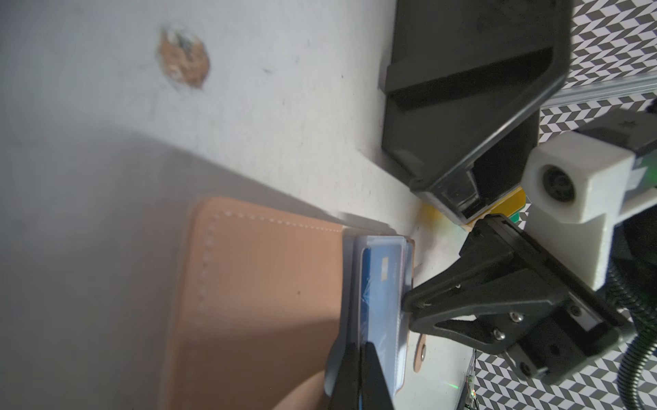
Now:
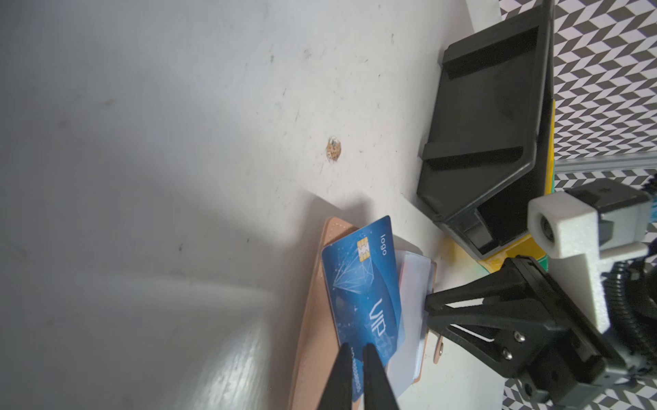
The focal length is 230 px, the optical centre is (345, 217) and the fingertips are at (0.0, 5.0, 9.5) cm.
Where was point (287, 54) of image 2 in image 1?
out of view
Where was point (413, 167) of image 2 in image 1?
[373, 106]
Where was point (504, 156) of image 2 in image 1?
[516, 72]
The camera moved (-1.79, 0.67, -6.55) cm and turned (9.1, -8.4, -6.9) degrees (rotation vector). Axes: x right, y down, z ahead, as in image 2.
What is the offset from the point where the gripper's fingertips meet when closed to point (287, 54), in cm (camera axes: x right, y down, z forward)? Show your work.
Same point in image 1: out of view, so can't triangulate
Estimated depth ≈ 10.2 cm
Right of the camera ≈ -2.6 cm
Down from the camera ≈ -6.8 cm
Offset = (right, down, depth) − fingertips = (-2.6, -6.8, 10.2) − (0.0, 5.0, 9.5) = (-2.6, -11.8, 0.7) cm
Between the fingers? no
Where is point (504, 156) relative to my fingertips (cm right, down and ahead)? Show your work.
Same point in image 1: (516, 72)
Lens distortion: small
Without the rotation = (516, 72) rotated by (-9.1, 8.4, 6.9) degrees = (573, 127)
Shift in x = 573 − 504 = 69 px
Pixels from centre = 573 − 345 = 228 px
Depth = (focal length × move right − pixels from centre × move ahead) ÷ shift = (230 × (-1.79) − 228 × (-6.55)) ÷ 69 = (-411.7 − (-1493.4)) ÷ 69 = 1081.7 ÷ 69 = 15.7 cm
Right of the camera ≈ 10.8 cm
Down from the camera ≈ -3.9 cm
Offset = (right, down, depth) − fingertips = (10.8, -3.9, 15.7) − (0.0, 5.0, 9.5) = (10.8, -8.9, 6.2) cm
Between the fingers? no
